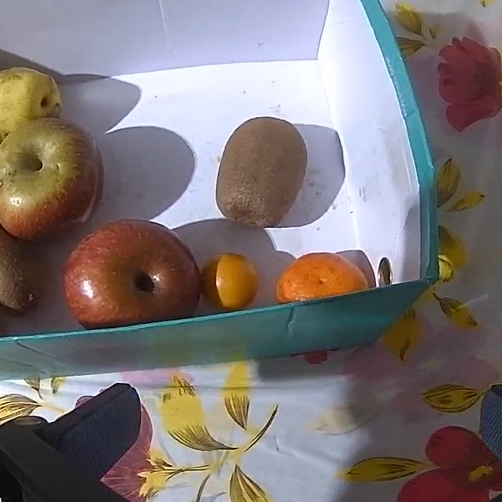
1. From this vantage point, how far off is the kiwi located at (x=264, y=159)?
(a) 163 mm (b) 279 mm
b
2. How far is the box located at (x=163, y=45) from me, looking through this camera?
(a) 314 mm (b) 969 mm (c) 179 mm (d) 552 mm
a
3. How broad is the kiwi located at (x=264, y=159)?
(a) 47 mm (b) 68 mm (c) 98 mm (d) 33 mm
a
